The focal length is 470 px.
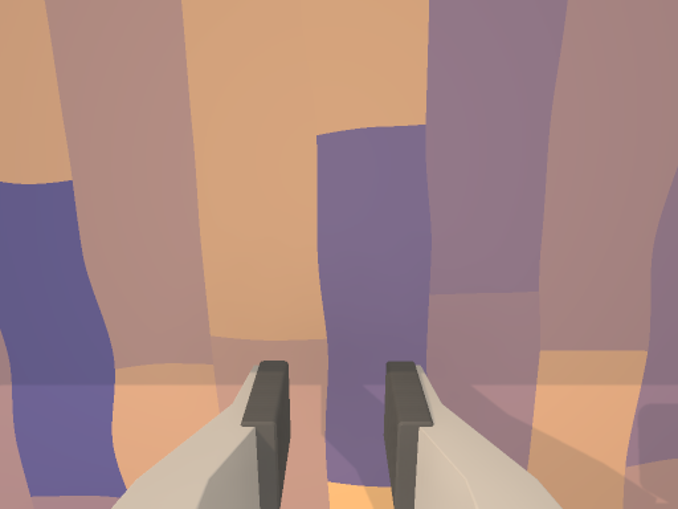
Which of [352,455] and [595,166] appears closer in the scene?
[595,166]

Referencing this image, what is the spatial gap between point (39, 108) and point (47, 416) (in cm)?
9.8

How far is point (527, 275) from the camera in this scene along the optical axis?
0.14m

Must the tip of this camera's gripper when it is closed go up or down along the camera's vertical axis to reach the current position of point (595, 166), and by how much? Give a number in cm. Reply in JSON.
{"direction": "up", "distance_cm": 6.3}

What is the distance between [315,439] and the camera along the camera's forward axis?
0.506 ft

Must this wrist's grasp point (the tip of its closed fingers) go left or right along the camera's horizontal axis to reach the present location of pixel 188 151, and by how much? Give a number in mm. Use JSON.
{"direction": "left", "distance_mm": 41}

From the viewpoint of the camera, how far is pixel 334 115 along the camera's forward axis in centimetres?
12.7

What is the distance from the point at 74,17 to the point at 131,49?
0.02m

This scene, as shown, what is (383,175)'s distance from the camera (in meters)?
0.13

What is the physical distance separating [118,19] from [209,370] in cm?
10.2

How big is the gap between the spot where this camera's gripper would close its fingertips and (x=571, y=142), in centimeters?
9.3

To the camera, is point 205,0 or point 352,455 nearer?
point 205,0

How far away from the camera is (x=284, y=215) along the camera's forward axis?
0.441 feet

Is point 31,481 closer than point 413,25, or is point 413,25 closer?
point 413,25

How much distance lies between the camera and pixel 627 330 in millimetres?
141

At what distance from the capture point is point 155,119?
128 mm

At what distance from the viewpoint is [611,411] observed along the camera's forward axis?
148mm

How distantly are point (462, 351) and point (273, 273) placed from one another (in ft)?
0.20

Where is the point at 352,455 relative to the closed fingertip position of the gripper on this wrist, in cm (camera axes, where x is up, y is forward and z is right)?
(-2.7, 2.9, 0.5)

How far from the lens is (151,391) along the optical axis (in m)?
0.15

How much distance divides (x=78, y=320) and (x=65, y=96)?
66 millimetres

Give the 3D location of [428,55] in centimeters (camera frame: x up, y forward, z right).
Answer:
(5.1, 12.2, 2.3)

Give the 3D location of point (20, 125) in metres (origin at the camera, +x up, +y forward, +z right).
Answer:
(0.035, 0.130, -0.087)

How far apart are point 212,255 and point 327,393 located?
56 mm

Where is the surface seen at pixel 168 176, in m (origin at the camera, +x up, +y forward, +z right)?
(0.022, 0.132, -0.048)
